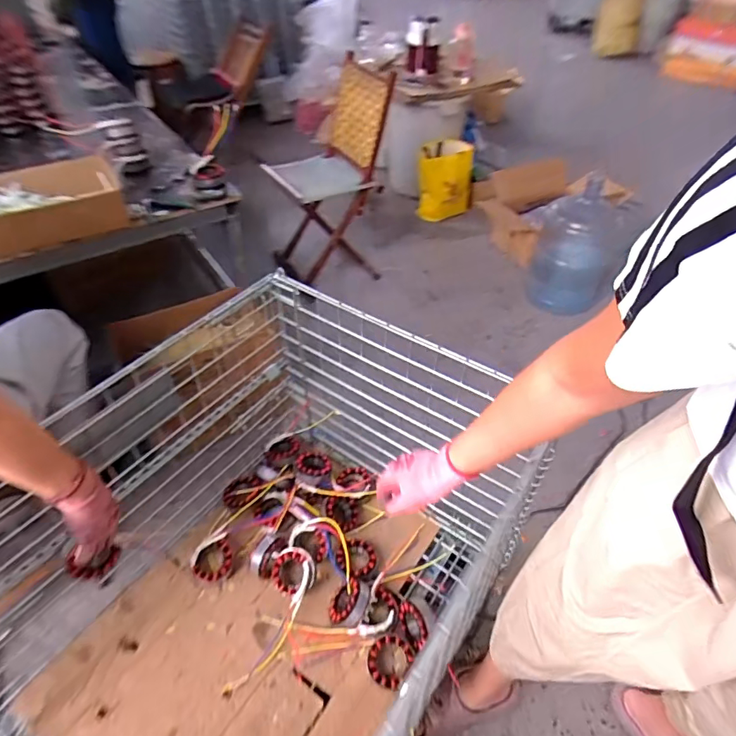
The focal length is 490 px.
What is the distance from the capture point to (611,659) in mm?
639

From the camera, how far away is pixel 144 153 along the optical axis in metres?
1.347

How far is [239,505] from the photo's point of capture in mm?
1067

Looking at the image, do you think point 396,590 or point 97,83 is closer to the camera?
point 396,590

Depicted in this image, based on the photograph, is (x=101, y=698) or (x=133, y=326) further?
(x=133, y=326)

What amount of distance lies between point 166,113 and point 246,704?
247.7 centimetres

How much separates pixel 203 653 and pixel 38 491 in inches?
18.90

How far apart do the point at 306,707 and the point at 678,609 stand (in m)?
0.632

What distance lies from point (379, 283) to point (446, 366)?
114.6 cm

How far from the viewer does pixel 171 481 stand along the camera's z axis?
97.1cm

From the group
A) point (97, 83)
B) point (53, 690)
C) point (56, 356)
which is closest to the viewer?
point (53, 690)

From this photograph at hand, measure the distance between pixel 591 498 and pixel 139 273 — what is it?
1.820 meters

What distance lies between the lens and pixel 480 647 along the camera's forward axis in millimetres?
1041

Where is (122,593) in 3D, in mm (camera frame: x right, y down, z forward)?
(-480, 441, 954)

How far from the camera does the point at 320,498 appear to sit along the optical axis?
1098mm

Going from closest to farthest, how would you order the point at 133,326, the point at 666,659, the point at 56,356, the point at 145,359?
1. the point at 666,659
2. the point at 145,359
3. the point at 56,356
4. the point at 133,326

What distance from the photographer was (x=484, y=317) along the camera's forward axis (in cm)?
180.0

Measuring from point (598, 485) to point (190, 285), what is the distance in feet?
6.182

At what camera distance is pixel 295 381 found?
3.665ft

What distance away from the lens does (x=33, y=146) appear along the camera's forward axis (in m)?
1.510

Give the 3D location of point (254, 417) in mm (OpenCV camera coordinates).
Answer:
(-258, 114, 1114)

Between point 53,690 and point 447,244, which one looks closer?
point 53,690

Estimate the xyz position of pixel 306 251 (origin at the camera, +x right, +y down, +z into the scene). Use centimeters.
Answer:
(-23.8, -45.0, 187.8)
